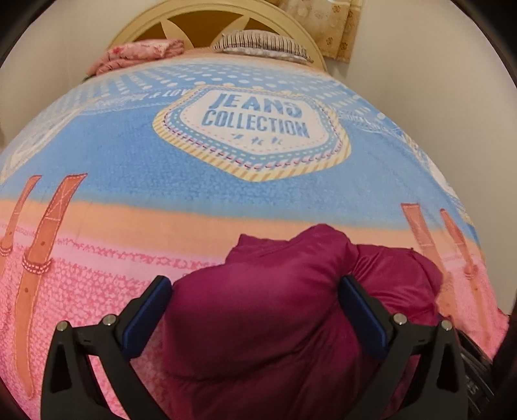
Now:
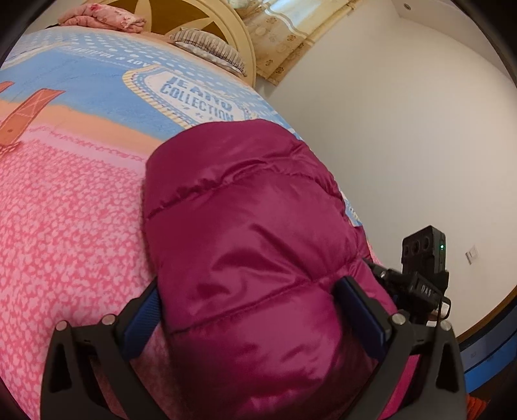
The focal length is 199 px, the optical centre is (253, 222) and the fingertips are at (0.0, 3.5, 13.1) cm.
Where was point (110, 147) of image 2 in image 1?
[133, 251]
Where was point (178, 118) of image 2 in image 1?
[226, 160]
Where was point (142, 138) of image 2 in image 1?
[171, 222]
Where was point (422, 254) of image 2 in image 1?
out of view
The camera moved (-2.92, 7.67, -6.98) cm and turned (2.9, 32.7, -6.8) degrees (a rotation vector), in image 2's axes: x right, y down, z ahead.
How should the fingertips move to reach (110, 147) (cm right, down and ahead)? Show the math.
In image 1: (133, 251)
Lens distortion: large, but it has little effect on this depth
Without the rotation = (133, 251) rotated by (-2.9, -32.7, 6.8) degrees = (-164, 255)
Parallax in x = -164 − 110 = -274 px
Pixels from centre = -164 − 253 = -417 px
Depth = (focal length × move right − pixels from centre × move ahead) / parallax = (199 × (-2.92) − (-417) × (-6.98)) / (-274) = (-581.08 − 2910.66) / (-274) = -3491.74 / (-274) = 12.7 cm
Right of the camera ≈ -12.0 cm
Down from the camera ≈ -6.3 cm
Offset = (right, down, depth) − fingertips = (-12.0, -6.3, 12.7) − (0.0, 3.5, 13.1) = (-12.0, -9.8, -0.4) cm
Would closing now pinch that exact spot? no
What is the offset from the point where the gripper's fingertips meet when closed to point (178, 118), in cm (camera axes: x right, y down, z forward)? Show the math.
In image 1: (226, 160)
Lens distortion: too large to triangulate
Estimated depth ≈ 23.7 cm
Right of the camera ≈ -10.3 cm
Down from the camera ≈ -14.4 cm
Offset = (right, down, depth) − fingertips = (-10.3, -14.4, 23.7) − (0.0, 3.5, 13.1) = (-10.3, -17.9, 10.6) cm
Would closing now pinch that exact spot? no
